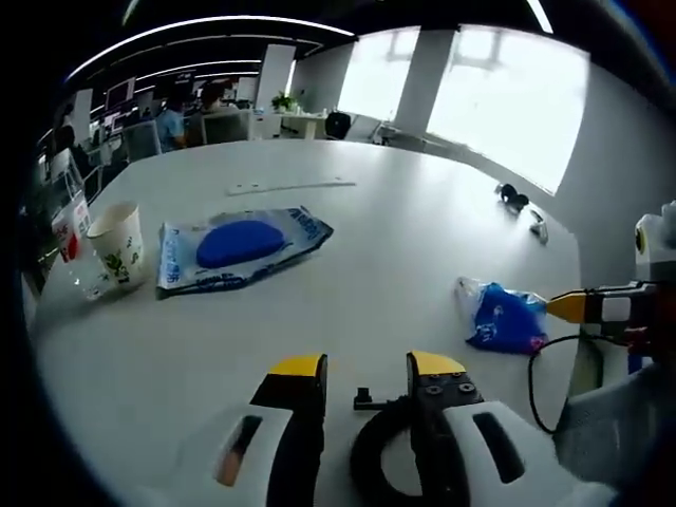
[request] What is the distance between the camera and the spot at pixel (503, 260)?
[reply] 379 mm from the camera.
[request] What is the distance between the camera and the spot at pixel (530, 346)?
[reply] 200 mm from the camera.
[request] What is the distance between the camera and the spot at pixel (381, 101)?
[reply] 2910 mm from the camera.
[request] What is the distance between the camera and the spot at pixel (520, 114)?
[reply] 1466 mm from the camera.
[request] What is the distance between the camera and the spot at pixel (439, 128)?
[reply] 2317 mm from the camera.
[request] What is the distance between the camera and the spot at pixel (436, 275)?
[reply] 292 mm from the camera.
